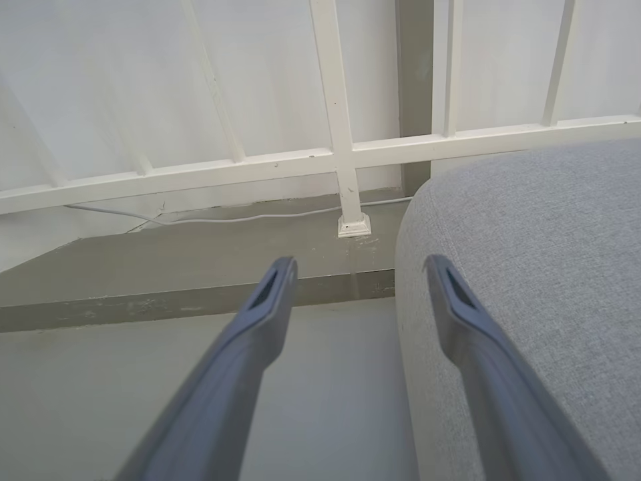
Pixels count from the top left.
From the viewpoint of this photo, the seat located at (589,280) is 17 cm away.
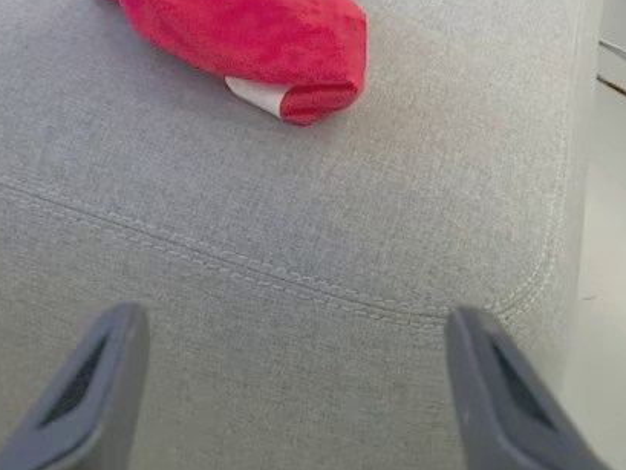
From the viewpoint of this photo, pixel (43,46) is 40 cm away.
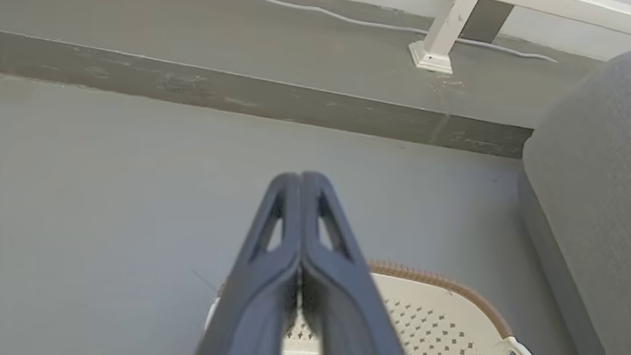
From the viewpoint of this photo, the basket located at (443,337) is 53 cm away.
